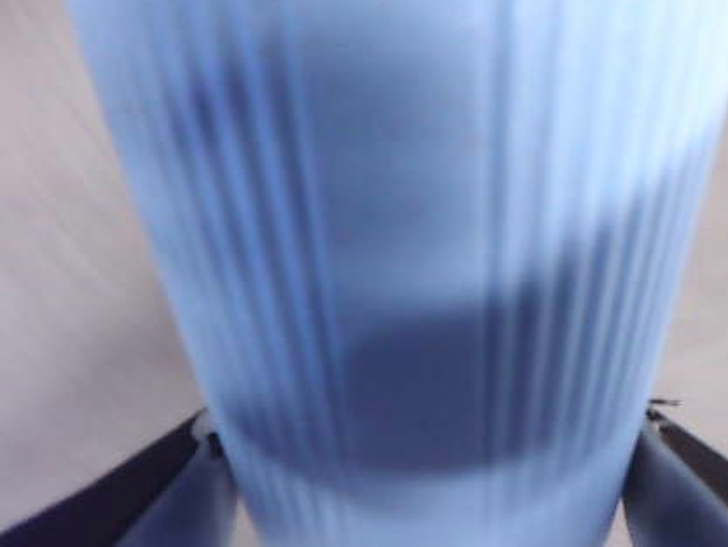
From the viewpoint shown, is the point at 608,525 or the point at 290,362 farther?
the point at 608,525

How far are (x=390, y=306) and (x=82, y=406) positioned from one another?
16.5cm

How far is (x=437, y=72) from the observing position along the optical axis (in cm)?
5.9

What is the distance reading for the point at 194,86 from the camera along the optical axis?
0.211 ft

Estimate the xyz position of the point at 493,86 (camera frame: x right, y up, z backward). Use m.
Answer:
(0.010, 0.014, -0.060)

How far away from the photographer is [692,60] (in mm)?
65

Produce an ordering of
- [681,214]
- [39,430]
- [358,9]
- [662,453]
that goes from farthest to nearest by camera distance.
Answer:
1. [39,430]
2. [662,453]
3. [681,214]
4. [358,9]

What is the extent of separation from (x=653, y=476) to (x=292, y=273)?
65 millimetres

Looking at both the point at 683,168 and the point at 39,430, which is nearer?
the point at 683,168

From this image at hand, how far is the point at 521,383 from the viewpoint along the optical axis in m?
0.080

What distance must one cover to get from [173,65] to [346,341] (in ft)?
0.096

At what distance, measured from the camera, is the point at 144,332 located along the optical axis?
0.223 m

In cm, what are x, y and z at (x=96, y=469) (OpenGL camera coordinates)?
(-7.1, -5.2, -21.9)

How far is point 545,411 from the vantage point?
0.276ft

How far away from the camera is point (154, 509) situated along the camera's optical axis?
9.5 cm

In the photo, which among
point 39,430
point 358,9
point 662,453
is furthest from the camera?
point 39,430

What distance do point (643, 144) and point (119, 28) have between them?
0.147 ft

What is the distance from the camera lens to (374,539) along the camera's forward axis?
9.7 cm

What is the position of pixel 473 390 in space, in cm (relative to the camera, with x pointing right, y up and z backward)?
(1.1, -1.2, -7.9)

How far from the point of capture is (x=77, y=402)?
0.215 meters

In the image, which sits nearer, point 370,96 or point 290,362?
point 370,96
